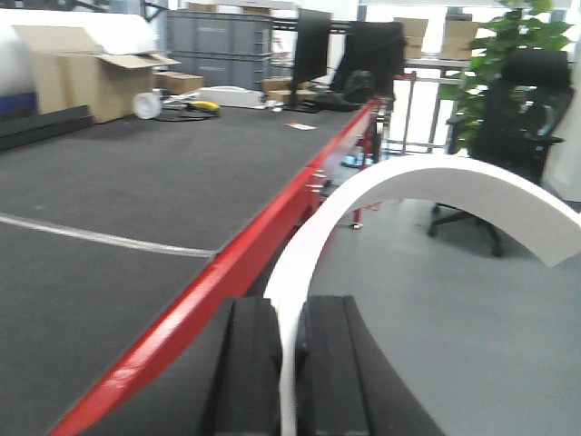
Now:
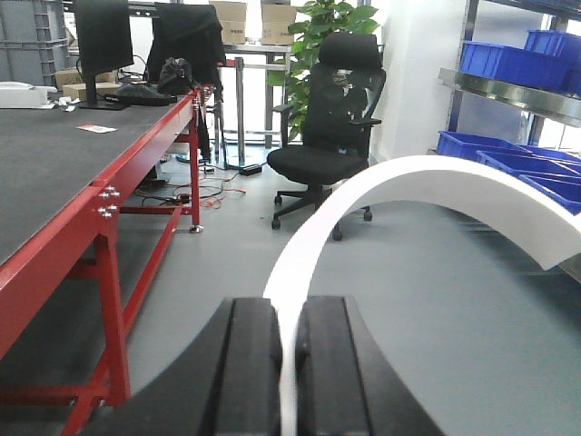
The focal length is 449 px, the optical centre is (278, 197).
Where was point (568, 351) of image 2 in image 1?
out of view
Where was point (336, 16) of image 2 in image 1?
[523, 32]
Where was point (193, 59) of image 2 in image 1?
[377, 72]
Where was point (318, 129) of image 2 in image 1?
[488, 144]
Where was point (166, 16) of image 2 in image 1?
[358, 33]
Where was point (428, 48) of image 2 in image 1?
out of view
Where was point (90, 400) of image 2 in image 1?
hidden
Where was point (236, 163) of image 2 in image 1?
hidden
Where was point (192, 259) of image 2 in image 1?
[350, 248]
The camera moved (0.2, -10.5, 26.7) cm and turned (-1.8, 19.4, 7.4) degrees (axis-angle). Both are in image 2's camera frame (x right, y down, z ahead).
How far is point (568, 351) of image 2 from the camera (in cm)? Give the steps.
In image 1: out of view, so can't triangulate
Estimated depth: about 173.8 cm
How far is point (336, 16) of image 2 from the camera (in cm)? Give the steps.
In image 1: (523, 32)
Lens distortion: small
Corrected for the turn = (523, 32) rotated by (1.8, -19.4, -7.4) degrees = (332, 16)
Shift in x = 332 - 336 = -4 px, too small to triangulate
Estimated depth: about 313.3 cm
